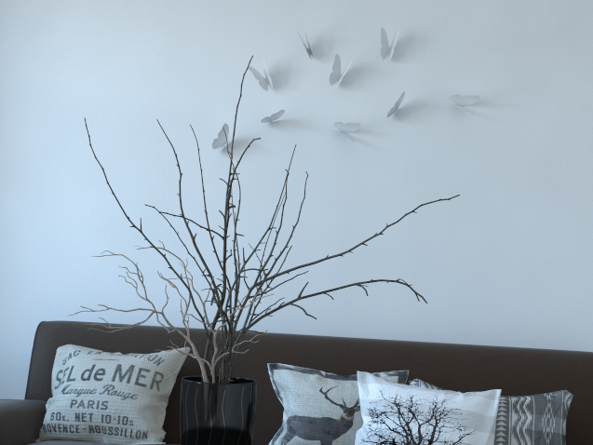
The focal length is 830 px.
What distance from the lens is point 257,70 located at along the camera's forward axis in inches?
131

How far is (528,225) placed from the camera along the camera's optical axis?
10.1ft

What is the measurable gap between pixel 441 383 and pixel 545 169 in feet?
2.93

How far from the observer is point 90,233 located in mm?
3387

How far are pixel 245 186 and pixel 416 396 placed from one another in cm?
115

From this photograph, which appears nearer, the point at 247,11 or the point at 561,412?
the point at 561,412

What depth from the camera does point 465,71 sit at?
10.4 feet

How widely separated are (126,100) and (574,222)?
1.83 meters

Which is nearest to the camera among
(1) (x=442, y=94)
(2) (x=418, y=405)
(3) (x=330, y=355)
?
(2) (x=418, y=405)

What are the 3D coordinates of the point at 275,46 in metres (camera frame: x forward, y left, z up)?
(3.32, 0.09, 0.70)

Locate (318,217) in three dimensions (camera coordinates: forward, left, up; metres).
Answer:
(3.22, -0.09, 0.02)

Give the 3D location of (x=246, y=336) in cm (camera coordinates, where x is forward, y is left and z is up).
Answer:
(300, 18, -42)

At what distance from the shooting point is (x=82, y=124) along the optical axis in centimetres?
344

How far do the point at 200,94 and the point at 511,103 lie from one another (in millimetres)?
1212

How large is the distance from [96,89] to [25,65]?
1.13 ft

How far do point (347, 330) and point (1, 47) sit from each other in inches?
74.9

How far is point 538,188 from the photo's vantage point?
3072 mm

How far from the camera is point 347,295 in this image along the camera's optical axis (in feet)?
10.4

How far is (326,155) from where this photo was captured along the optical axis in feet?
10.6

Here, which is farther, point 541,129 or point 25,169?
point 25,169

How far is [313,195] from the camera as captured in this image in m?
3.23

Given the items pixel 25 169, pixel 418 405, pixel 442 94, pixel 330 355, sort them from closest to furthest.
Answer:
pixel 418 405 → pixel 330 355 → pixel 442 94 → pixel 25 169

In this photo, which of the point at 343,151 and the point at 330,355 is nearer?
the point at 330,355
